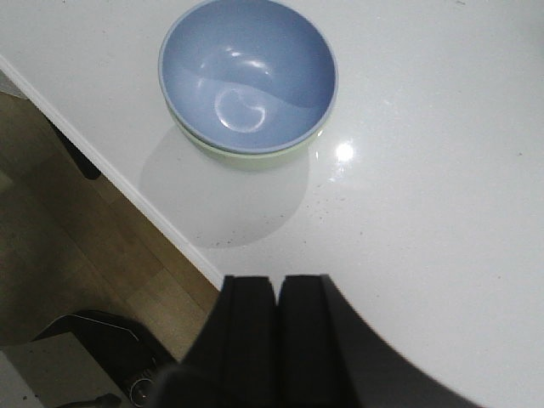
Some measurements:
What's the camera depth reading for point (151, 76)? 40.6 cm
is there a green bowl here Yes
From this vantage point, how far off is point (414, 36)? 44.7 cm
